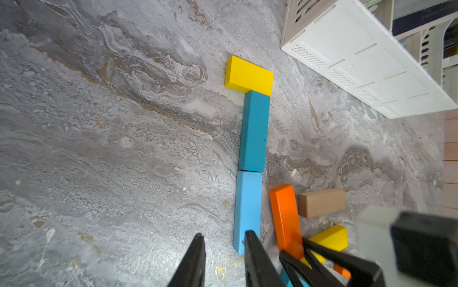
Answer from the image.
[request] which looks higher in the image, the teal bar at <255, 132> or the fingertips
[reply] the teal bar at <255, 132>
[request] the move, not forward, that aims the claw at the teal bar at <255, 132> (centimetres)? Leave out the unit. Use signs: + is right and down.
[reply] 3.7, -1.7
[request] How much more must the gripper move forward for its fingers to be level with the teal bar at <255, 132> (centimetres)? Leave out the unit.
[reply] 11.5
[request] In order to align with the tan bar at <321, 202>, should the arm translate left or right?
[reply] right
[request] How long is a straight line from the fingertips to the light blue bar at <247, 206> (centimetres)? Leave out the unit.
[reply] 9.3
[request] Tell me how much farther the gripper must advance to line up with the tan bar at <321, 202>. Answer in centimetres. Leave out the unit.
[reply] 11.2
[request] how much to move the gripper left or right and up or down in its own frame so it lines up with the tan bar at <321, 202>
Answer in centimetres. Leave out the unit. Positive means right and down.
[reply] 14.1, 8.5
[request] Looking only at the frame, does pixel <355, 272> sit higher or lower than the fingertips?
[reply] lower
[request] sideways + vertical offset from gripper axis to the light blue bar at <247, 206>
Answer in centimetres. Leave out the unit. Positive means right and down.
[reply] 2.6, 5.2
